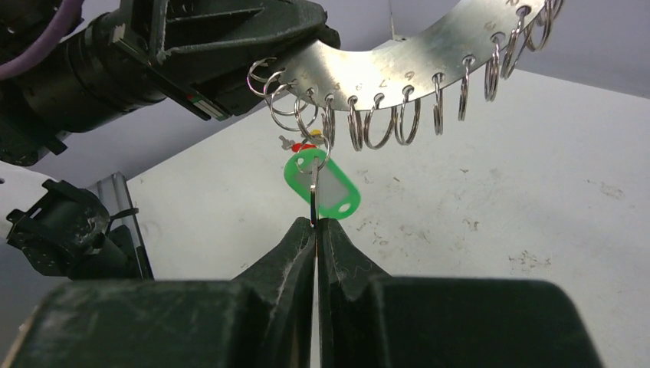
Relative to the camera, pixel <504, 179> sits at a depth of 16.9 inches.
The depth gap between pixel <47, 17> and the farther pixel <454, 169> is 10.6 inches.
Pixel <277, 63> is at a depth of 6.4 inches.
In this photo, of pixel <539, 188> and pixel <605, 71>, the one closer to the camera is pixel <539, 188>.
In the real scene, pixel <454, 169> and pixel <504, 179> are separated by 2.5 inches, point to point.
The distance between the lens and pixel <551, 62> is 23.4 inches.
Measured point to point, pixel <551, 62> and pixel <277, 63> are 24.9 inches apart.
